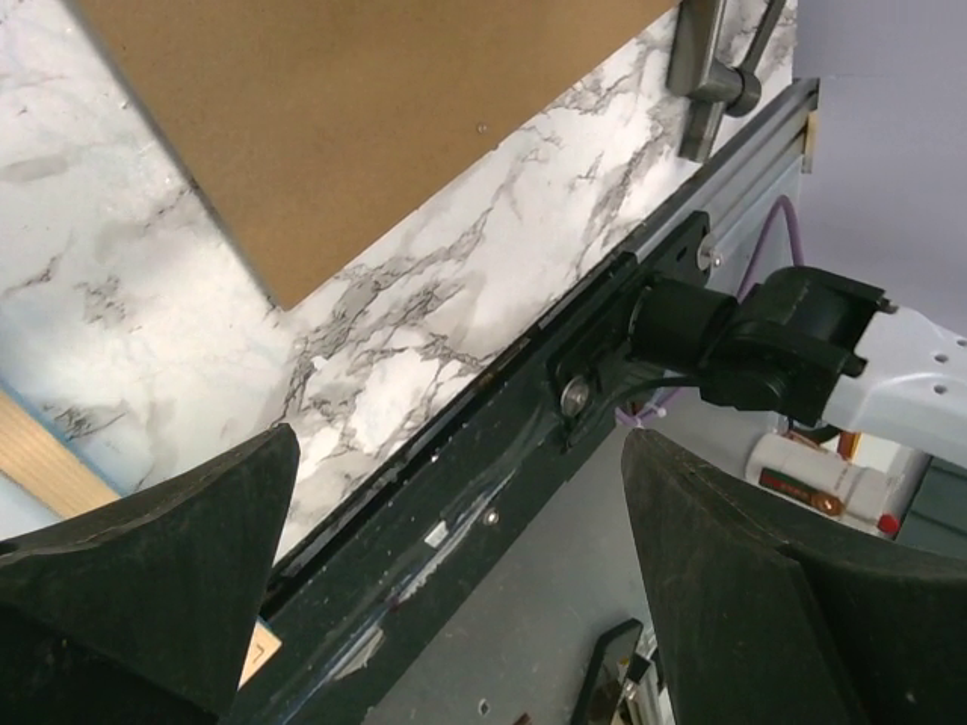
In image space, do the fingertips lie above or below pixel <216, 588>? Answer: above
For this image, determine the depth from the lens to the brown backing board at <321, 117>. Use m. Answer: ~0.213 m
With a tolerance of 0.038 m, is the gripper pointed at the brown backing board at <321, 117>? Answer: no
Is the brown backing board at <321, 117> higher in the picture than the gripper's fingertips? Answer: yes
